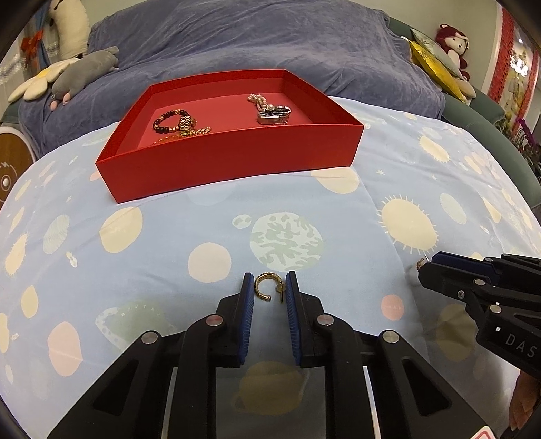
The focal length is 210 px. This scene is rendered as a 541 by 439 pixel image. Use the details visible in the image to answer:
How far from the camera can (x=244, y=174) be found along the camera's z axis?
7.26 inches

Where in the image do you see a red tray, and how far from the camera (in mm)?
(236, 151), 163 mm

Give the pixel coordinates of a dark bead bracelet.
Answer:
[169, 119]

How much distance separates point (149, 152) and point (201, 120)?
0.152m

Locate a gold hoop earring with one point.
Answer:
(264, 287)

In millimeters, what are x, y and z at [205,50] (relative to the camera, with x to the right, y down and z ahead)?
(-309, -815, 752)

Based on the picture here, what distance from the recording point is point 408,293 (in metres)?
0.125

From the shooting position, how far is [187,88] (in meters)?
0.294

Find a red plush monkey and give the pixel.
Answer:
(453, 44)

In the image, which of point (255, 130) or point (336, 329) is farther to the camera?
point (255, 130)

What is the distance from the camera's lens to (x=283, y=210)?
16.7 centimetres

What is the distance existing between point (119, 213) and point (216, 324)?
0.150 meters

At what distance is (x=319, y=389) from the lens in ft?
0.287

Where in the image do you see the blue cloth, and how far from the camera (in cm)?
[133, 271], 12.6 cm

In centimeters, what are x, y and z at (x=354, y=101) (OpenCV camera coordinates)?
(15.8, -22.7, 34.1)

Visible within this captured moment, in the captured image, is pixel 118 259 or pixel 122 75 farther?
pixel 122 75

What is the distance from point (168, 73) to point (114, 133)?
2.166 feet

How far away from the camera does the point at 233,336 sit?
0.068 meters

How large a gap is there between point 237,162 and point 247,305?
4.76 inches

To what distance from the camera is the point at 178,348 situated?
0.061 metres

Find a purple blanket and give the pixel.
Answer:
(253, 40)

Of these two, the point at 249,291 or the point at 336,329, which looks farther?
the point at 249,291

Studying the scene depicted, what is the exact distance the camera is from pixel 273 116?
0.253m
